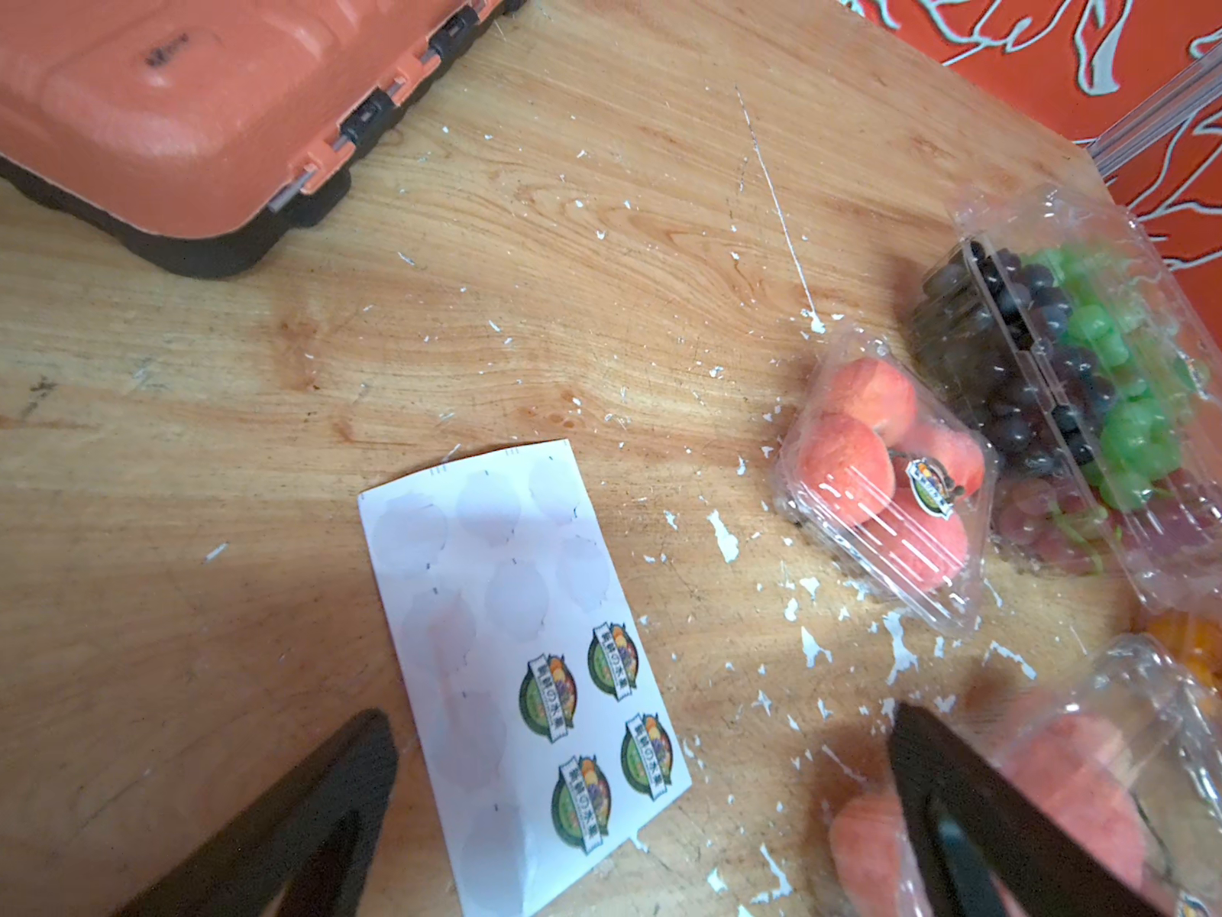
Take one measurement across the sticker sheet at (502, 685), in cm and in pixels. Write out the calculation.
True span ≈ 7.4 cm
Endpoints: (411, 709), (646, 648)
Span in pixels = sqrt((646 - 411)^2 + (709 - 648)^2) = 243 px
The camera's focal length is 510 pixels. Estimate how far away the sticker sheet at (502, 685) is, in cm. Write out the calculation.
Distance = focal length * true span / span in pixels = 510 * 7.4 / 243 = 15.5 cm
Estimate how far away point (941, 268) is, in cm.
29.3
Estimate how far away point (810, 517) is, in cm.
20.0
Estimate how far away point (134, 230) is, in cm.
13.5
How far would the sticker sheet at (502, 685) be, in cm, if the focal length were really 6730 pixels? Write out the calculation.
Distance = focal length * true span / span in pixels = 6730 * 7.4 / 243 = 204.9 cm
